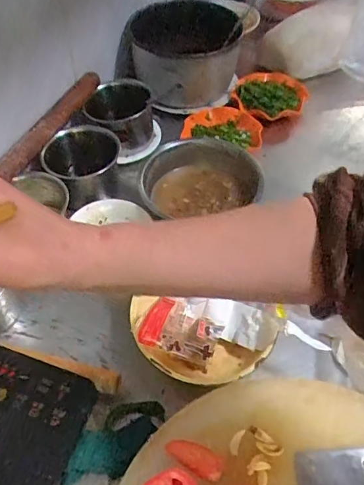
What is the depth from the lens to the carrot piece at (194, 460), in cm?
48.2
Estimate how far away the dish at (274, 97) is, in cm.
95.7
